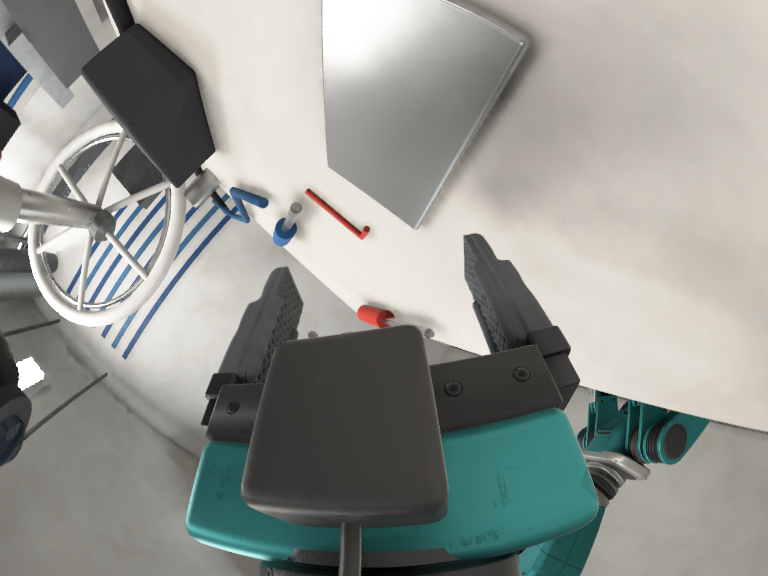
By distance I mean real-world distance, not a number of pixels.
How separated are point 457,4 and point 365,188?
0.561ft

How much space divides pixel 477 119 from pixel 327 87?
0.325ft

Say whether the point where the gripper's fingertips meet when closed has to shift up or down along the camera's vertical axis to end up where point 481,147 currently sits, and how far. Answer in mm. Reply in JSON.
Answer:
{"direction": "up", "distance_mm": 63}

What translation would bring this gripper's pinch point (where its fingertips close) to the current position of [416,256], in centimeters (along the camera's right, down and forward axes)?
(3.7, -2.3, 14.1)

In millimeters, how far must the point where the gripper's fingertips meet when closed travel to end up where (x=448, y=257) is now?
116

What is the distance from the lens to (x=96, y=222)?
4.028 ft

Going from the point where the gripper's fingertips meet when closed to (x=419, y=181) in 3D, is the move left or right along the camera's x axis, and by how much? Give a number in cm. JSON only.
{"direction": "right", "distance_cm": 2.6}

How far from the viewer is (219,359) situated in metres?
2.741

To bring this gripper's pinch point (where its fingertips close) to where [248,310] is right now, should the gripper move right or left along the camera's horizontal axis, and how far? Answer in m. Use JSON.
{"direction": "left", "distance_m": 0.059}

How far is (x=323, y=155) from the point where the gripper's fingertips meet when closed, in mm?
151

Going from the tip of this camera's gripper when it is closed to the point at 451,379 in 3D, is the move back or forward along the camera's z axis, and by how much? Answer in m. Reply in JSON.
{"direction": "back", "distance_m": 0.090}

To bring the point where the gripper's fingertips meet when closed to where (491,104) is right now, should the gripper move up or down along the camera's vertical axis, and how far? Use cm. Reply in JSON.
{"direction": "up", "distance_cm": 6.8}

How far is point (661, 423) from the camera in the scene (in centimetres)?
31.0

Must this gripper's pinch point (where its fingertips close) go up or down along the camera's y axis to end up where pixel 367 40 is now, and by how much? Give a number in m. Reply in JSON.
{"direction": "up", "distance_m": 0.108}

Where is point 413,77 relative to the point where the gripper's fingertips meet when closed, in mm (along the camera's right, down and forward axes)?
(17, -89, -48)

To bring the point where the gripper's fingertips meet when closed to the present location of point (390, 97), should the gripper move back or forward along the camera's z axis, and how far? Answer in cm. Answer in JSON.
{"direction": "back", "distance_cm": 2.8}

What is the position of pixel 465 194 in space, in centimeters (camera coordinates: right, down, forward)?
(5.1, -5.9, 17.2)

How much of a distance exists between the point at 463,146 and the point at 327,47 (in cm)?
9.3

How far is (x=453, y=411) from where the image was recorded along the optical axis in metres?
0.061

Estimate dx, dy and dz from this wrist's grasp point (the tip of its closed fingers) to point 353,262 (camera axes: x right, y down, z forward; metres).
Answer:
(-0.047, -0.033, 0.324)
